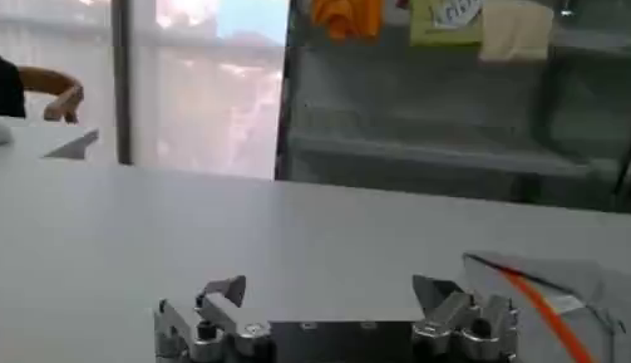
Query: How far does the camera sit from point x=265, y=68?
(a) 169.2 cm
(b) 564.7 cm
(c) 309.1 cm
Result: a
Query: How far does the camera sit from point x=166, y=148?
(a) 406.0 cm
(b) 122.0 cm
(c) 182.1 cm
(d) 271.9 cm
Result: c
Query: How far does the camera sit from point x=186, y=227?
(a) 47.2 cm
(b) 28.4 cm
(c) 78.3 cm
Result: a
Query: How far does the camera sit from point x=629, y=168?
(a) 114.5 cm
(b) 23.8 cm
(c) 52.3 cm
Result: a
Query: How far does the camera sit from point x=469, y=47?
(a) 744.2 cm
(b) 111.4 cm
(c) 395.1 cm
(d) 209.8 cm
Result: b
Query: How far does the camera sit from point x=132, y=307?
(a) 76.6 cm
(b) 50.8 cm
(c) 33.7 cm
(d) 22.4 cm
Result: c
